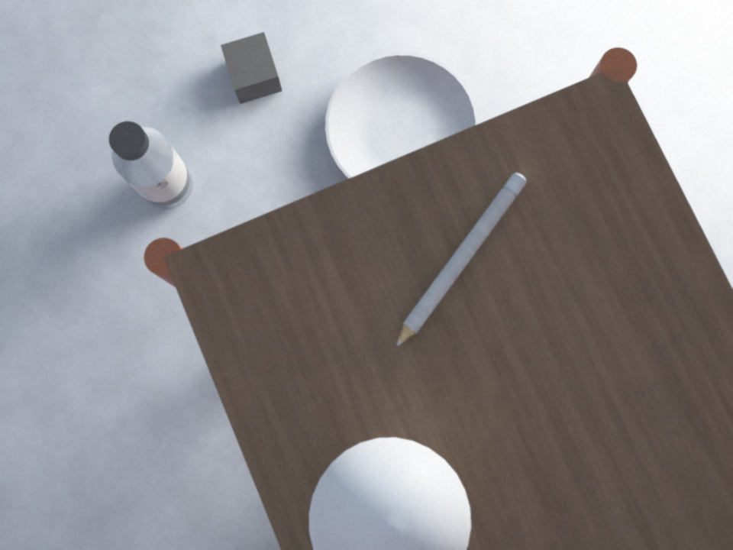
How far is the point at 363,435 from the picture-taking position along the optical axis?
0.392 m

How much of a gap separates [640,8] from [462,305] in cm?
59.6

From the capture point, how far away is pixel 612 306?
0.401m

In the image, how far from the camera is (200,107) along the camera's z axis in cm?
85.3

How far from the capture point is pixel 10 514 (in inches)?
31.13

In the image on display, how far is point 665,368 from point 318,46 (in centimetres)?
57.4

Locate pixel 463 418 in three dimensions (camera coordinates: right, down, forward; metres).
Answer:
(0.045, 0.066, 0.393)

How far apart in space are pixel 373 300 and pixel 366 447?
0.080m

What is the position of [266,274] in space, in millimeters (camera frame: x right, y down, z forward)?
(-47, 0, 404)

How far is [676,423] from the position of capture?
39.2 cm

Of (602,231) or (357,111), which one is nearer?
(602,231)

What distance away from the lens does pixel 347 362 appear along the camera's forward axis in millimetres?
397

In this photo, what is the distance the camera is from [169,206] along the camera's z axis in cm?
82.8

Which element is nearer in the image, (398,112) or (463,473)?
(463,473)

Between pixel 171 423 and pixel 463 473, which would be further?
pixel 171 423

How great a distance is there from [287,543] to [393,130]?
0.535m

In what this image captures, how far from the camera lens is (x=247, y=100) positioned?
0.851 meters
